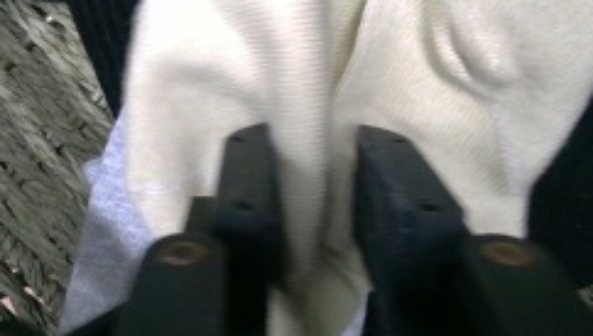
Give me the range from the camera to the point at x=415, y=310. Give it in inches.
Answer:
3.1 inches
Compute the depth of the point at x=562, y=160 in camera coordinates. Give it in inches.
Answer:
5.2 inches
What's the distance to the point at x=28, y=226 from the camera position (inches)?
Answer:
6.1 inches
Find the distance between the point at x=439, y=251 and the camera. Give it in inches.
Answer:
3.0 inches
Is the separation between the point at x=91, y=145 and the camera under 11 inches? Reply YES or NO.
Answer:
YES
